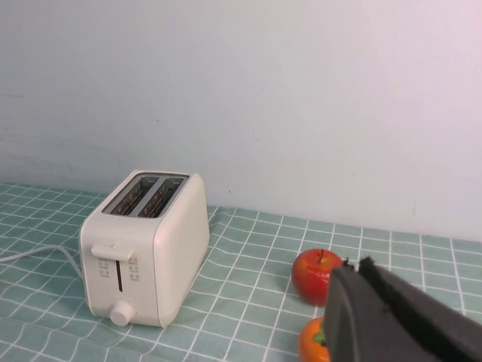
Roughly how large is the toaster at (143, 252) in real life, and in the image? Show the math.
Actual size: about 24.6 cm
Endpoints: (140, 323), (147, 171)
Size in pixels = sqrt((147 - 140)^2 + (323 - 171)^2) = 152 px
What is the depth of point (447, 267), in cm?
75.0
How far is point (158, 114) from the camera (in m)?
0.96
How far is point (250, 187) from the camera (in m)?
0.95
